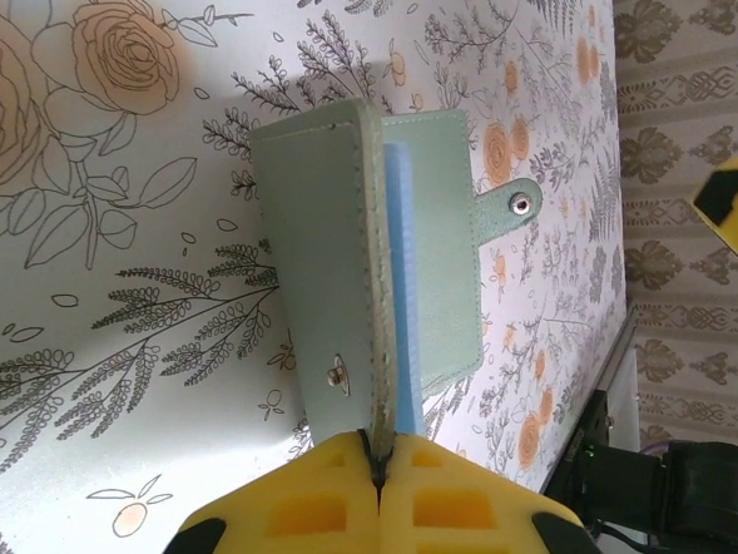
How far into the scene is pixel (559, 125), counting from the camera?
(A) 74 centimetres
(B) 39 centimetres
(B)
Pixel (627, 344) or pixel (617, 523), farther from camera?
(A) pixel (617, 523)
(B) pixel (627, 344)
(B)
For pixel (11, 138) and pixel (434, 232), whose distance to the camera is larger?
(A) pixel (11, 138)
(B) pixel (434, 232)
(B)
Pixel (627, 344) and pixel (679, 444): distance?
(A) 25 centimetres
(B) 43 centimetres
(A)
